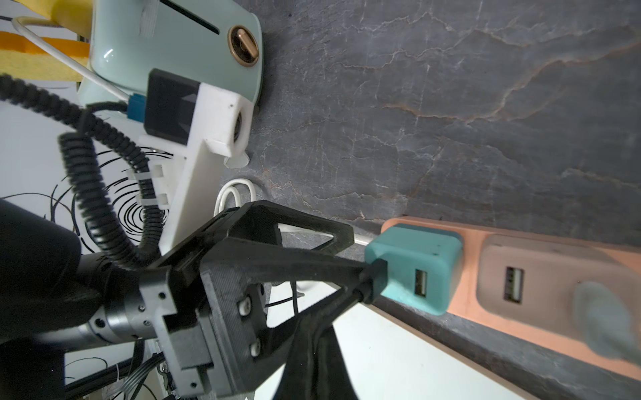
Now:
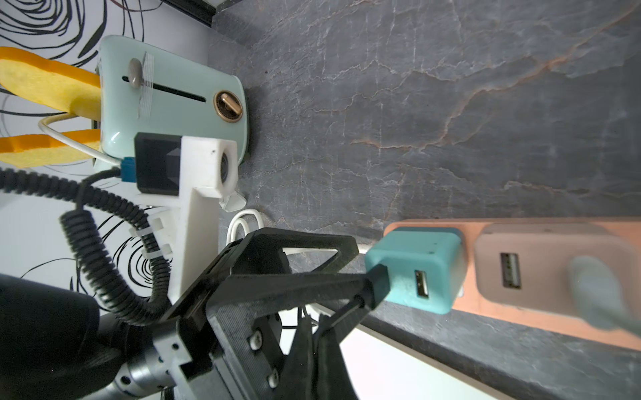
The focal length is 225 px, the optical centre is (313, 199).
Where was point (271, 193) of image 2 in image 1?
[279, 153]
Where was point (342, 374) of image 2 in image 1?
on the gripper
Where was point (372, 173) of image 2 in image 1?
[403, 143]
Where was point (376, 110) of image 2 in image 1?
[420, 73]
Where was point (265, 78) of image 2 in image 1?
[288, 21]
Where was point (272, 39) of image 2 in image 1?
out of view
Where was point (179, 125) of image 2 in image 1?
[184, 53]
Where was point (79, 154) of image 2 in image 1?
[62, 70]
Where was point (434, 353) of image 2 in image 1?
[443, 338]
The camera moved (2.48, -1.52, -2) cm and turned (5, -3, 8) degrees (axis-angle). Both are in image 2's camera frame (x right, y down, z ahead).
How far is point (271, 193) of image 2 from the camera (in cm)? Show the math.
Same point in image 1: (279, 153)
Lens distortion: small
Corrected for the turn = (279, 153) rotated by (-5, 3, -8) degrees = (287, 178)
Disparity in x = 287 - 271 = 16 px
Pixels from centre = 287 - 313 = -26 px
Depth = (focal length * move right - pixels from centre * move ahead) / disparity = (225 * 2.48 - (-26) * (-2)) / 16 = (558 - 52) / 16 = 506 / 16 = 31.6 cm
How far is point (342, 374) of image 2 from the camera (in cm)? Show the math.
Same point in image 1: it moves with the camera, so can't triangulate
Estimated depth ~ 6.3 cm
